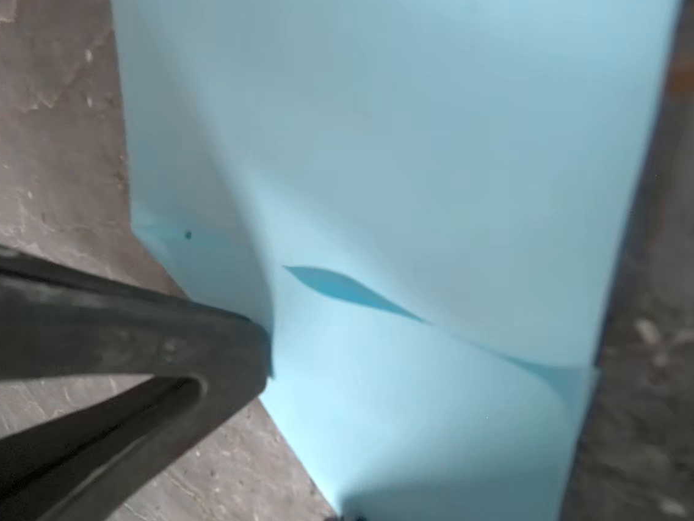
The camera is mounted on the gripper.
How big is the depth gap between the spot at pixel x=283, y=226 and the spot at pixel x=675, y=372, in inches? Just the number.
1.1

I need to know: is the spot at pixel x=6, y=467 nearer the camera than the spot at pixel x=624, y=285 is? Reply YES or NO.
NO

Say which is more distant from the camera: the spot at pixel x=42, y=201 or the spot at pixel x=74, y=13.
spot at pixel x=42, y=201

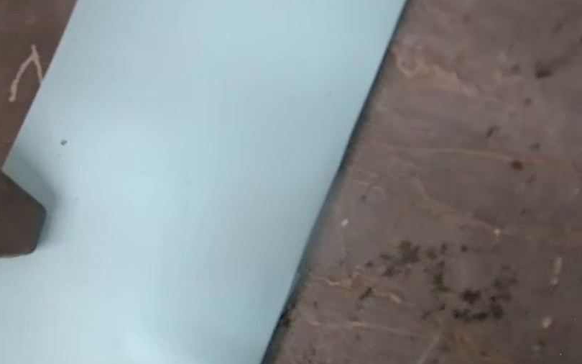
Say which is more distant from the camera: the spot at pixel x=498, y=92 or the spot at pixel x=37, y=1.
spot at pixel x=37, y=1

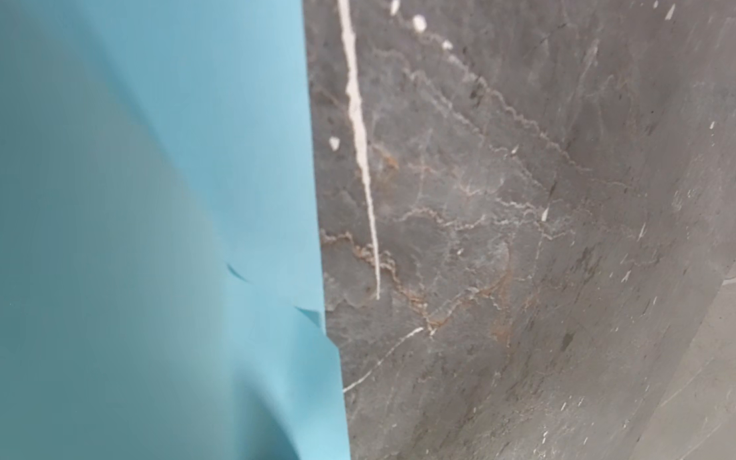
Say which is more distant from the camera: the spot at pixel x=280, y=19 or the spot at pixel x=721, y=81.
spot at pixel x=721, y=81

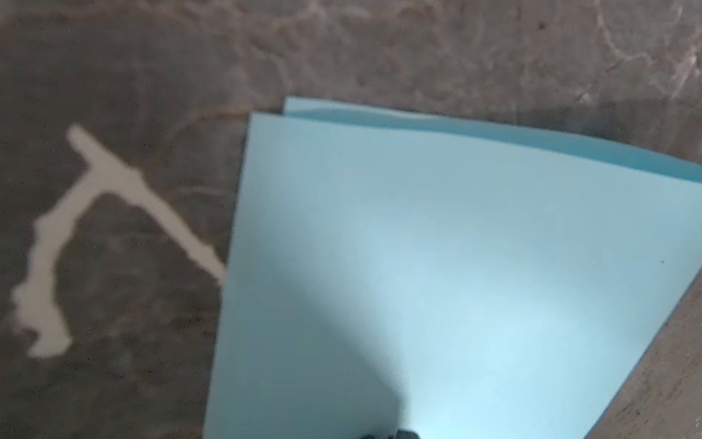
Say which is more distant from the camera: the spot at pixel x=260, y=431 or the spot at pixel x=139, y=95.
spot at pixel x=260, y=431

